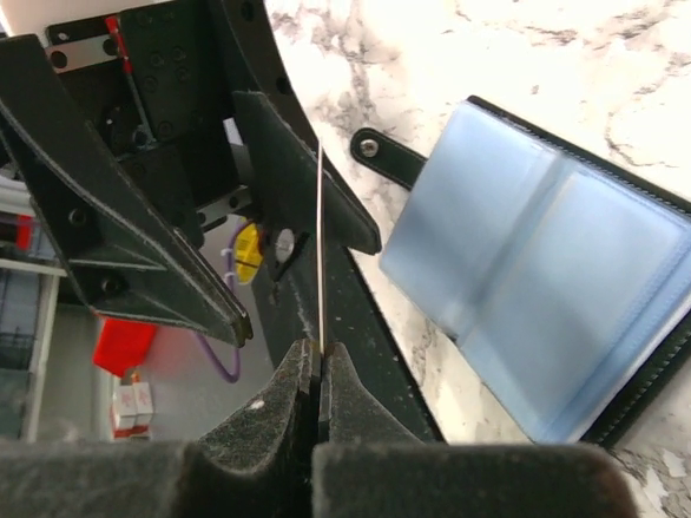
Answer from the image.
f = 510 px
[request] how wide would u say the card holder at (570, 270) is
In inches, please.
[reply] 4.0 inches
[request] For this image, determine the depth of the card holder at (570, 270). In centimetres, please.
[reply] 19.4 centimetres
